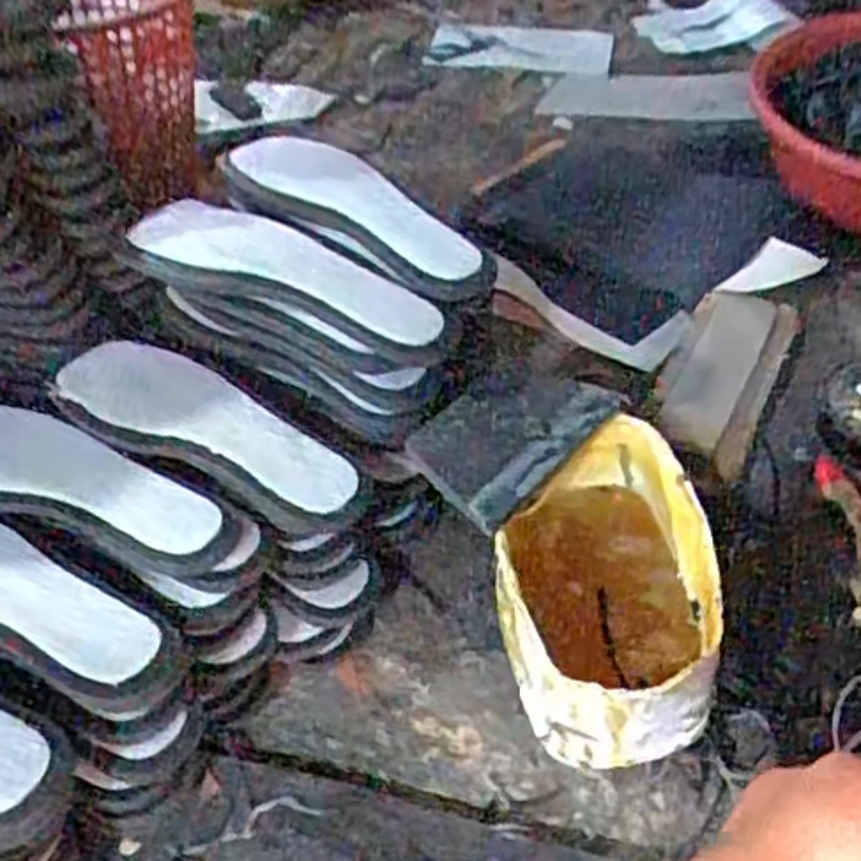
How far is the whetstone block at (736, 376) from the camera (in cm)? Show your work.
Endpoints: (789, 304), (719, 476)
True size ~ 15.0 cm
Size in pixels = sqrt((789 - 719)**2 + (476 - 304)**2) = 186 px
Focal length ~ 980 px
Distance from the camera = focal length * true size / size in pixels = 980 * 15.0 / 186 = 79.0 cm
